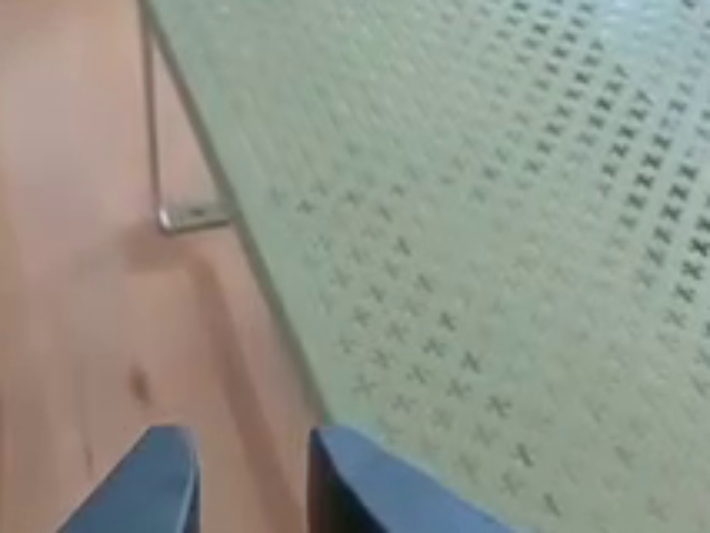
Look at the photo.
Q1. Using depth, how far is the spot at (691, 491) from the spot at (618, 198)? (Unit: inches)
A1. ~4.4 in

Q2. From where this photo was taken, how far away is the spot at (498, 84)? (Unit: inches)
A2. The spot at (498, 84) sits about 16.1 in away.

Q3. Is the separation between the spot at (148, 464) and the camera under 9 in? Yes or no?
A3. yes

